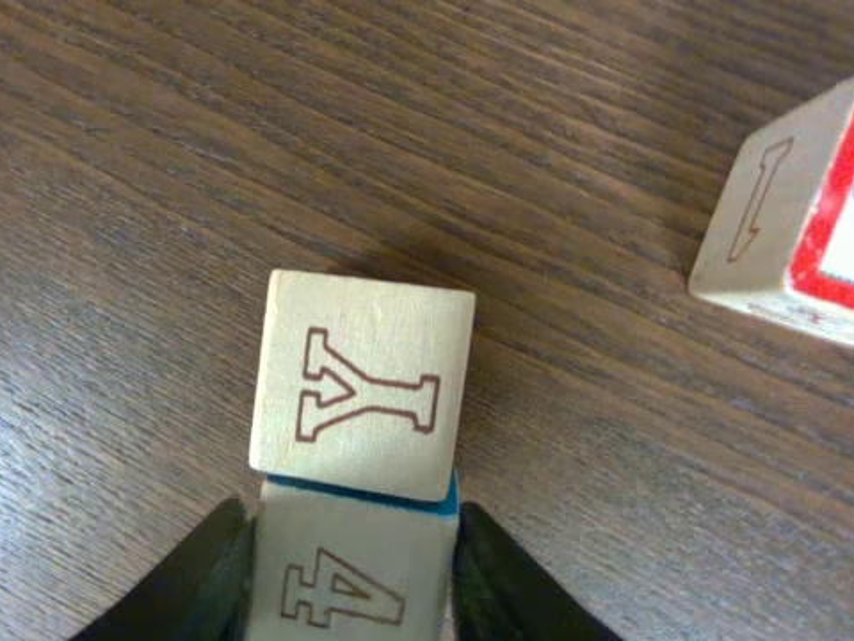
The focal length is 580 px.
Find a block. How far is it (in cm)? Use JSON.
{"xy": [365, 340], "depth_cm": 8.3}
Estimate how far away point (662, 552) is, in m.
0.106
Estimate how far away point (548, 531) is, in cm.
10.9
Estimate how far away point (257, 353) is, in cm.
11.7
